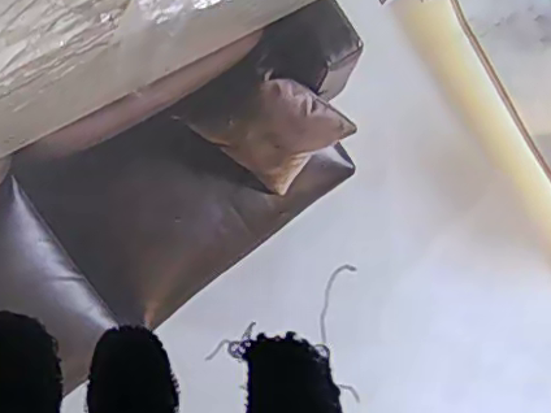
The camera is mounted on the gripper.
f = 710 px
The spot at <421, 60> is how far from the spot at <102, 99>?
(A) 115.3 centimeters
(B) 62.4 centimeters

(B)

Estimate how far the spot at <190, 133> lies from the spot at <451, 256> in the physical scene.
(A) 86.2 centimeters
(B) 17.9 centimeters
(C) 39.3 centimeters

(C)

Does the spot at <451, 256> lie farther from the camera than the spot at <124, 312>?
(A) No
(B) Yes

(B)

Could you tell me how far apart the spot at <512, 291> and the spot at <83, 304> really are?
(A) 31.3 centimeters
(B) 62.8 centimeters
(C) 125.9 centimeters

(B)

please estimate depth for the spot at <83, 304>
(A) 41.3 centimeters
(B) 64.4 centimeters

(B)

